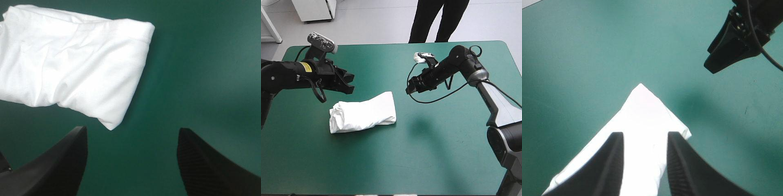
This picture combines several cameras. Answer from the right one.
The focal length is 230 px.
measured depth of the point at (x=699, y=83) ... 50 cm
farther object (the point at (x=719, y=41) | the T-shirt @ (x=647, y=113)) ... The T-shirt @ (x=647, y=113)
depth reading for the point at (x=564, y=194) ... 7 cm
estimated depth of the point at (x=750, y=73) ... 51 cm
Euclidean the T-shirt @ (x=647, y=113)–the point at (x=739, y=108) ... 19 cm
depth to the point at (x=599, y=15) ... 56 cm
